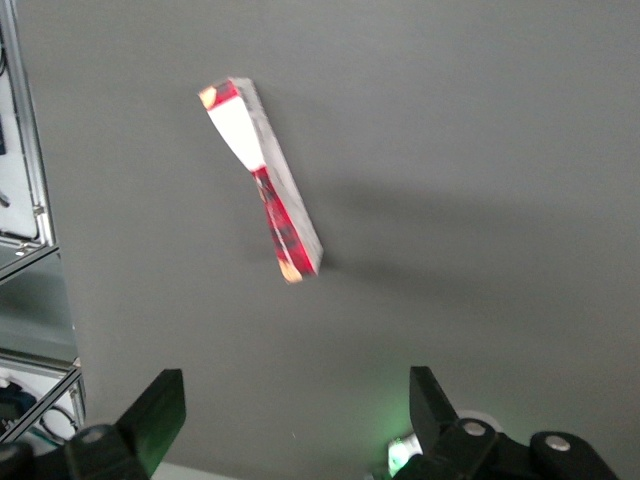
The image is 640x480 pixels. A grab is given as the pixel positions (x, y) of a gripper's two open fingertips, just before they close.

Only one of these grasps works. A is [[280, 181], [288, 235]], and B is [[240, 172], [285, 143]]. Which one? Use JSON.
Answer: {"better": "B", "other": "too_narrow"}

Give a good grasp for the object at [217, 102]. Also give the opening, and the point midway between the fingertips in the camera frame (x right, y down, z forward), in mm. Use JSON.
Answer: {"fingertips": [[252, 188], [299, 187]], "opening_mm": 57, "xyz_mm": [-56, -67, 459]}

